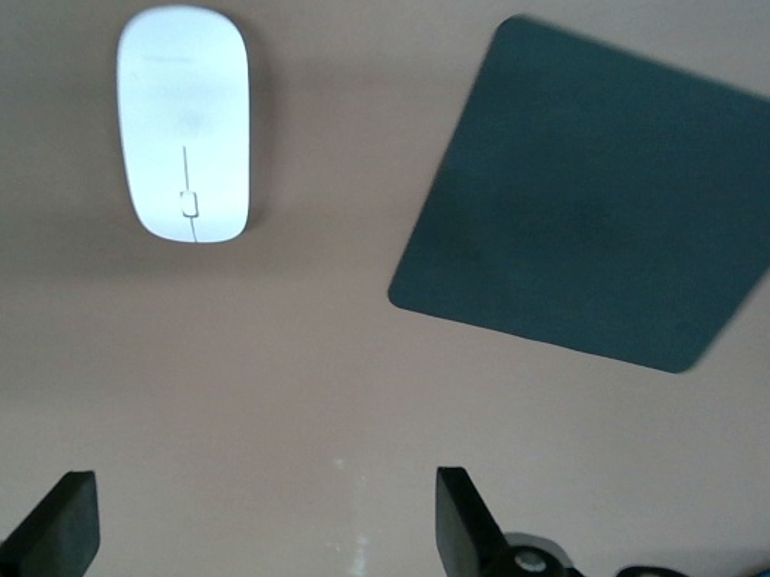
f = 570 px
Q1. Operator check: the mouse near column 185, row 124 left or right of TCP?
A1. Should be left.

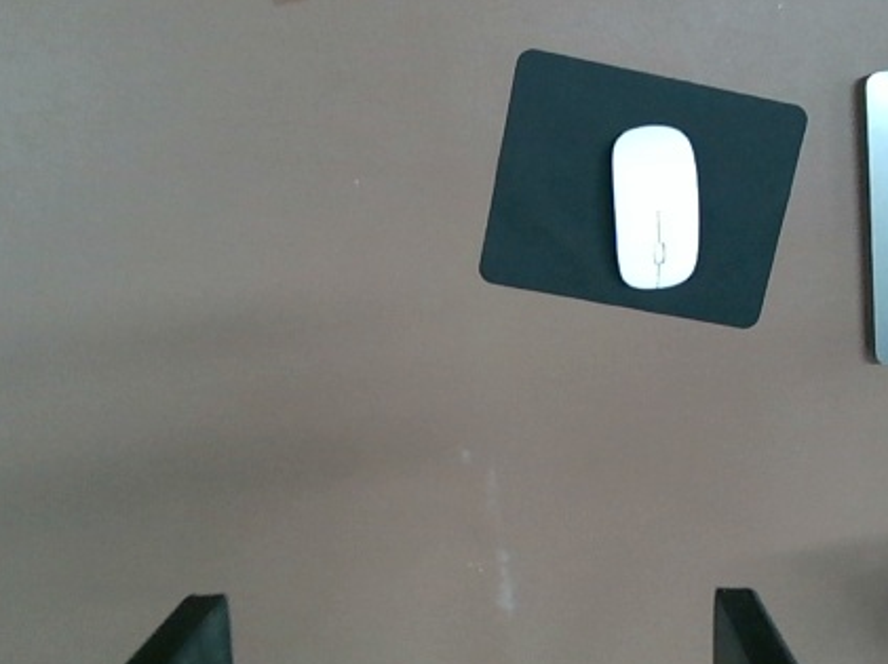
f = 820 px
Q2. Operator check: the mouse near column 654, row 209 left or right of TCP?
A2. Should be right.

